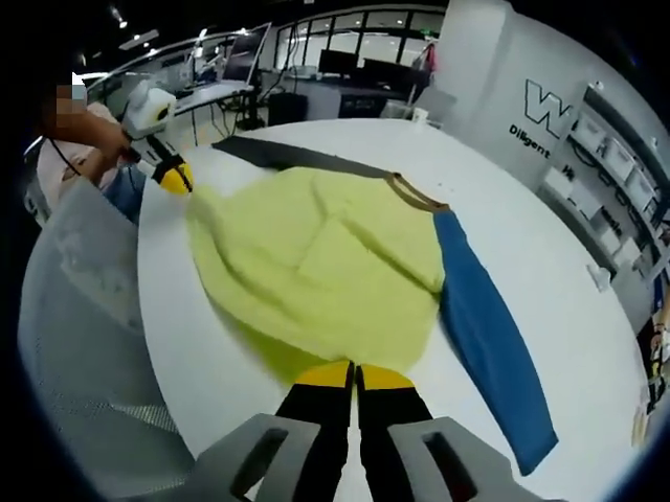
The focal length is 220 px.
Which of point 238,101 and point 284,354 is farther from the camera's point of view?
point 238,101

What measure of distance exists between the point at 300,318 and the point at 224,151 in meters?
0.463

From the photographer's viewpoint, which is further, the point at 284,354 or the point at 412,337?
the point at 412,337

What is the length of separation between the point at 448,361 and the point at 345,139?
1.841ft

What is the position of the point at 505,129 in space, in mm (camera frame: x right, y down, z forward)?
(1707, -1441, 1610)

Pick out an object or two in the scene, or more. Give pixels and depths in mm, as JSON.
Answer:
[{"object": "blue sleeve", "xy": [492, 335], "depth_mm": 226}]

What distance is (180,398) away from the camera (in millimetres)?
134

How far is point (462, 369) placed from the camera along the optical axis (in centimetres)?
19.9

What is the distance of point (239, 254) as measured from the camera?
0.795 feet

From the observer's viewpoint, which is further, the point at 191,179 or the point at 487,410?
the point at 191,179

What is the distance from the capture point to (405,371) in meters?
0.194

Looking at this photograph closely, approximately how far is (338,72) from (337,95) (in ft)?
2.907

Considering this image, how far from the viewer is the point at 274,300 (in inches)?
8.55

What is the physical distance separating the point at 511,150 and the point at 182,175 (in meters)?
2.714

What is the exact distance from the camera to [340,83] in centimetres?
176.2

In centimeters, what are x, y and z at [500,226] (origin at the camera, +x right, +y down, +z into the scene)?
(34.0, -7.9, 40.1)

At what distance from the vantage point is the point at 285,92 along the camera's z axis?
6.390 feet

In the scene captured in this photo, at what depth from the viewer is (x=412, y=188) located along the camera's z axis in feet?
1.322
